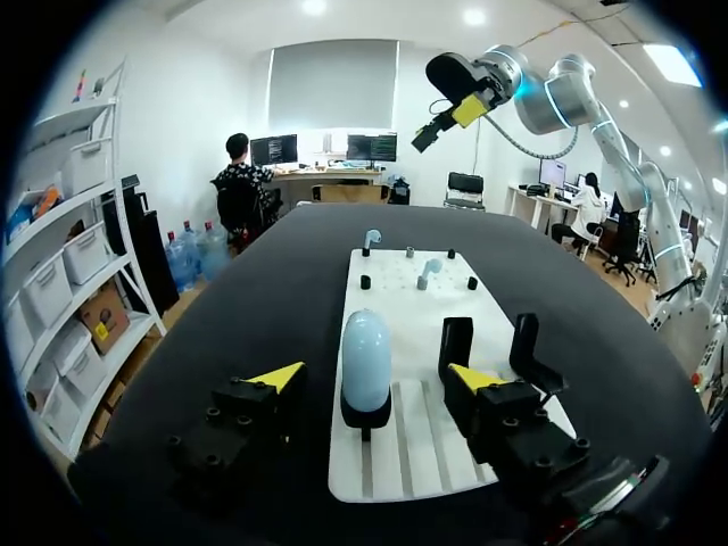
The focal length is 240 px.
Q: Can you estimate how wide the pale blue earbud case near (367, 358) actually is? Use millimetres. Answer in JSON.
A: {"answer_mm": 22}
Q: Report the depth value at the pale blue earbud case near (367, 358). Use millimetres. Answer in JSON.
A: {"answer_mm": 105}
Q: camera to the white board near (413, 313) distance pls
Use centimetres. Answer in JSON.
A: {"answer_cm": 21.6}
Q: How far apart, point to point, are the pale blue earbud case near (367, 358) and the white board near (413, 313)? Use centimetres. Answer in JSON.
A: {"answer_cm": 11.8}
